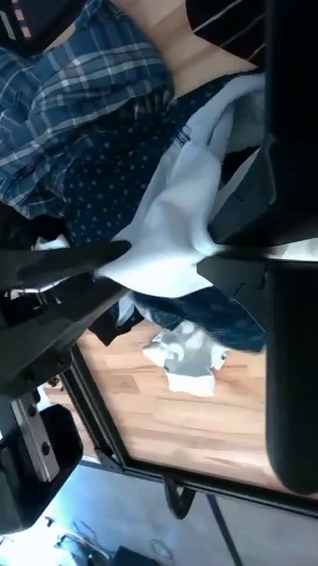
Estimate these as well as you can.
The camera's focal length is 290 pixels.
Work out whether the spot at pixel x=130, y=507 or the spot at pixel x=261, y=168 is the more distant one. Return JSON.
{"result": "spot at pixel x=130, y=507"}
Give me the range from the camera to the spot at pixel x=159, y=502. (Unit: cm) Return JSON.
{"result_cm": 223.9}
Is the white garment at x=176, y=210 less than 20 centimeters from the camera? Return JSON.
{"result": true}
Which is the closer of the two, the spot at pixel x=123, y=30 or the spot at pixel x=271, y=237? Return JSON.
{"result": "spot at pixel x=271, y=237"}
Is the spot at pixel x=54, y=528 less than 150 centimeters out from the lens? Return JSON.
{"result": false}
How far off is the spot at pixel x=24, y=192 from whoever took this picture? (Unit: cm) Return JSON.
{"result_cm": 33.2}
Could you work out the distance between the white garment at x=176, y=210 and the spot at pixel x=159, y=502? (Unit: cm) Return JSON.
{"result_cm": 277.4}
